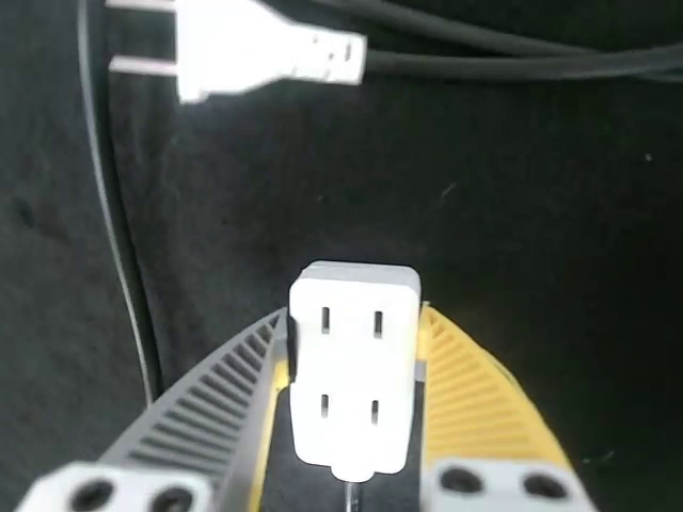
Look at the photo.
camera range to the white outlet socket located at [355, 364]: 5 in
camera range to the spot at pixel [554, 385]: 5 in
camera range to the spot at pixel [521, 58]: 4 in
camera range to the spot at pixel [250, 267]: 5 in
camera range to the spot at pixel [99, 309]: 5 in
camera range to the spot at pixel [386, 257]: 5 in
